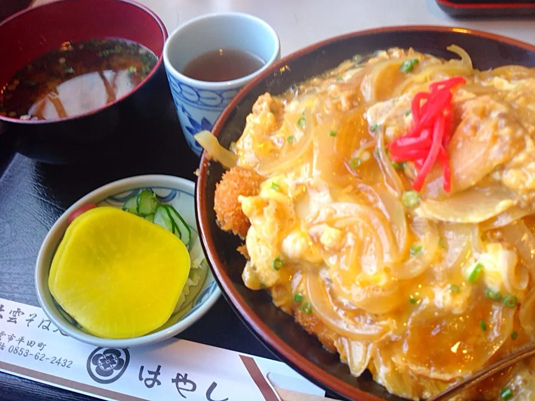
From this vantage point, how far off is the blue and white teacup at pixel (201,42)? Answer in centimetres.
37.9

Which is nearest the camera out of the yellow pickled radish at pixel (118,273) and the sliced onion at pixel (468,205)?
sliced onion

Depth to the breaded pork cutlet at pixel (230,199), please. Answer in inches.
11.4

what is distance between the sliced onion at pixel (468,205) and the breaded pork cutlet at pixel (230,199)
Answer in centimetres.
10.8

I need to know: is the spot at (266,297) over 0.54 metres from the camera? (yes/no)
no

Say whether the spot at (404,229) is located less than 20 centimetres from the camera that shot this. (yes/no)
no

